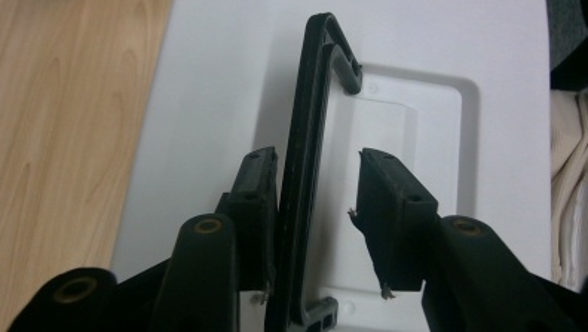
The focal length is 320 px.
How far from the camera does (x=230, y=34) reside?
0.478ft

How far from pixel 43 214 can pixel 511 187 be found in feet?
1.08

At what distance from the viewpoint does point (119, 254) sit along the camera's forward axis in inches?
4.56

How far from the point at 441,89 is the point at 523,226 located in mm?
66

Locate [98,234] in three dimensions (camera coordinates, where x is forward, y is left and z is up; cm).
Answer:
(26.3, 16.2, -5.7)

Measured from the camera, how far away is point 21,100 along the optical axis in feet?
0.92

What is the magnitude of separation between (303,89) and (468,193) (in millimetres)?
86

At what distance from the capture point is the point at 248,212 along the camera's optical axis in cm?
7.3

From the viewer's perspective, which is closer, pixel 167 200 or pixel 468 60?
pixel 167 200

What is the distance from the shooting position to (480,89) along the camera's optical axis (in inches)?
5.68

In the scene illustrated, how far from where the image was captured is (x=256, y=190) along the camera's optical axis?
77mm

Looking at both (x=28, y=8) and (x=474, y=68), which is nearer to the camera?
(x=474, y=68)

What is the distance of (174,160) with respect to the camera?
13.0cm

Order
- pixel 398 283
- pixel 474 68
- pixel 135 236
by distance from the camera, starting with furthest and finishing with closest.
pixel 474 68 → pixel 135 236 → pixel 398 283

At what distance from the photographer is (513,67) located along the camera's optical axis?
0.487ft

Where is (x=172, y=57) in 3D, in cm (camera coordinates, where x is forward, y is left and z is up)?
(14.2, 5.4, 4.9)

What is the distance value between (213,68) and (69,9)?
25.8 centimetres
